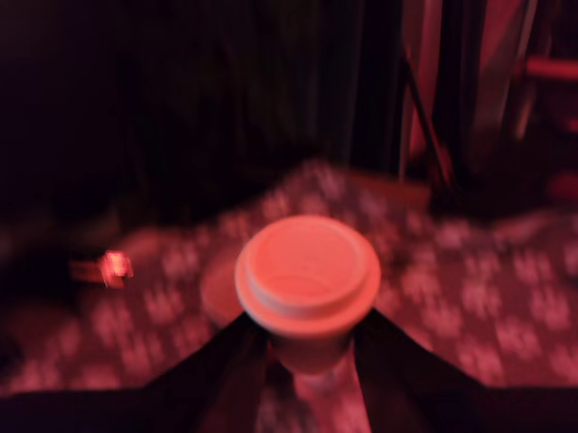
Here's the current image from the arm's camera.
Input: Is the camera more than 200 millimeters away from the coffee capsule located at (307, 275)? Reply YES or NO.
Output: NO
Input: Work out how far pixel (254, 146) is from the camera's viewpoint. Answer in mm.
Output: about 524 millimeters
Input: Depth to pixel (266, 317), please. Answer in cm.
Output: about 9 centimeters
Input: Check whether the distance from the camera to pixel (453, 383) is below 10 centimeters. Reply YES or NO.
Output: YES
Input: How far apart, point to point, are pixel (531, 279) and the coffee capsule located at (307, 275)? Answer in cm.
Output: about 35 centimeters
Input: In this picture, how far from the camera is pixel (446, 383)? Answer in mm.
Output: about 76 millimeters
